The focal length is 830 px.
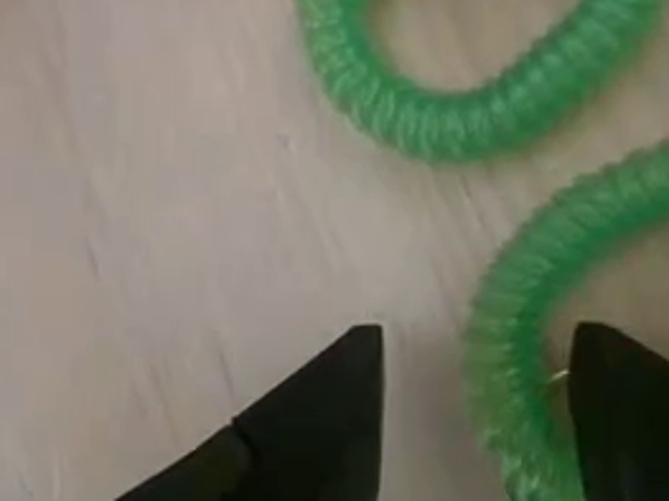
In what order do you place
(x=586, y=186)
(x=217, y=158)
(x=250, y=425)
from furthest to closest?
(x=217, y=158) → (x=586, y=186) → (x=250, y=425)

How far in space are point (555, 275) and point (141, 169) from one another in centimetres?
6.9

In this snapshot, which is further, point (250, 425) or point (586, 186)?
point (586, 186)

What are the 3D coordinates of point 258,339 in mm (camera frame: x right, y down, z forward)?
(-11, 13, 127)

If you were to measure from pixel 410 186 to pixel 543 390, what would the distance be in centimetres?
3.4

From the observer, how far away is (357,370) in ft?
0.292

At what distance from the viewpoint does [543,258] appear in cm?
10.6

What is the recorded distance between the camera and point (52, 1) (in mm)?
143

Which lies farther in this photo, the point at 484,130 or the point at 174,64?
the point at 174,64

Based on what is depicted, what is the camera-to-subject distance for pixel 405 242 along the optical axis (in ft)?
0.392

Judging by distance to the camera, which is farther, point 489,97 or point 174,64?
point 174,64

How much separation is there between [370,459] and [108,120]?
78mm

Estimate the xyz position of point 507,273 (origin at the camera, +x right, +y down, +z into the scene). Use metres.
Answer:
(0.023, 0.003, 0.108)

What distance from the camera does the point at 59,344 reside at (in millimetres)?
140

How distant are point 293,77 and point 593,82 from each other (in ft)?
0.149

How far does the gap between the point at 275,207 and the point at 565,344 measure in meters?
0.048

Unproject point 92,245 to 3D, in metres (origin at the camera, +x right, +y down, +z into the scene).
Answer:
(-0.039, -0.001, 0.138)

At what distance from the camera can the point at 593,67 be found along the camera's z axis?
105 millimetres

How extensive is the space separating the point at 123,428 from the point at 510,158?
7.4 cm

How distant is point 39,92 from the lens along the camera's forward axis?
143 mm

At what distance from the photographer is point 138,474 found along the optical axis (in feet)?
0.438

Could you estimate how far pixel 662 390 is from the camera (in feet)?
0.270

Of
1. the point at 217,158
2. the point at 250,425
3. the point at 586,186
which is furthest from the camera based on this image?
the point at 217,158
